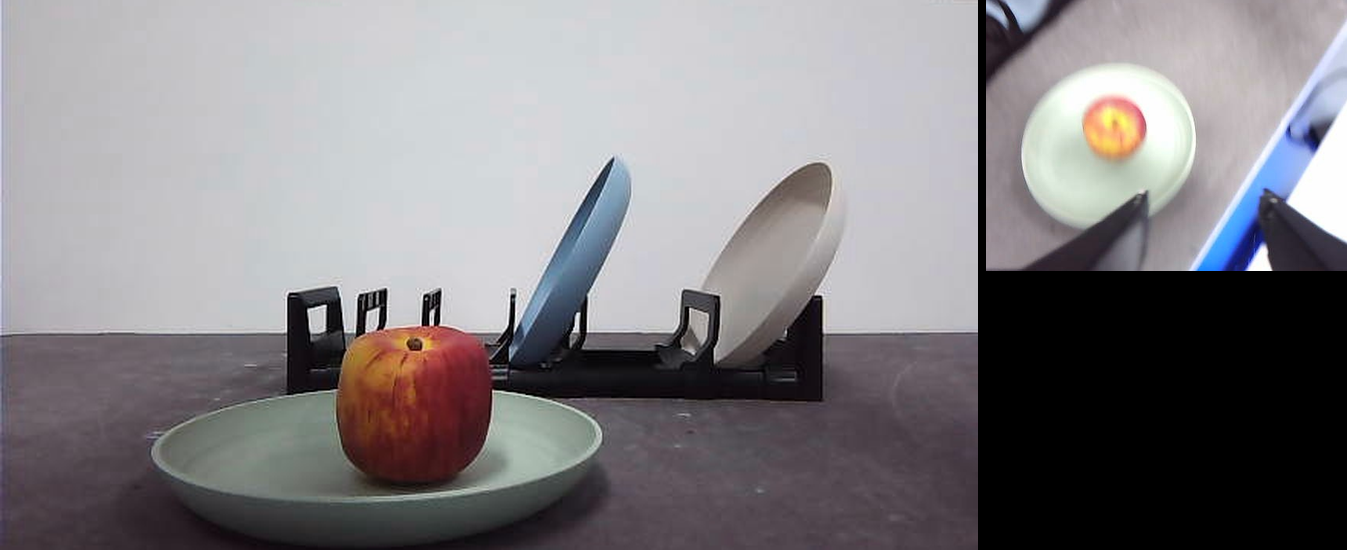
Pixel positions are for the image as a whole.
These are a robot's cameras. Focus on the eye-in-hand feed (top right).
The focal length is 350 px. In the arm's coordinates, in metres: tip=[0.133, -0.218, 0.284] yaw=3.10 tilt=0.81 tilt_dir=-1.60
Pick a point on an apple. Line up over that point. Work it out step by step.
Apple: pixel (1113, 126)
Spot straight below the gripper: (1212, 268)
Error right in the image ≈ -0.102 m
Error up in the image ≈ 0.138 m
Image right, in the arm's axes = (cos(yaw), sin(yaw)) = (cos(3.10), sin(3.10)) = (-0.999, 0.042)
Image up, in the arm's axes = (-sin(yaw), cos(yaw)) = (-0.042, -0.999)
Move = error right × image right + error up × image up = -0.102 × (-0.999, 0.042) + 0.138 × (-0.042, -0.999) = (0.096, -0.142) m
New position = tip + move = (0.133, -0.218) + (0.096, -0.142) = (0.229, -0.360) m
Distance to move = √(0.096² + (-0.142)²) = 0.171 m
Lined up before the move (within 0.02 m)? 0.171 ≥ 0.02, so no
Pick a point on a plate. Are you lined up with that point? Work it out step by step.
Plate: pixel (1067, 177)
Spot straight below the gripper: (1212, 268)
Error right in the image ≈ -0.169 m
Error up in the image ≈ 0.102 m
Image right, in the arm's axes = (cos(yaw), sin(yaw)) = (cos(3.10), sin(3.10)) = (-0.999, 0.042)
Image up, in the arm's axes = (-sin(yaw), cos(yaw)) = (-0.042, -0.999)
Move = error right × image right + error up × image up = -0.169 × (-0.999, 0.042) + 0.102 × (-0.042, -0.999) = (0.165, -0.109) m
New position = tip + move = (0.133, -0.218) + (0.165, -0.109) = (0.298, -0.327) m
Distance to move = √(0.165² + (-0.109)²) = 0.198 m
Lined up (within 0.02 m)? 0.198 ≥ 0.02, so no
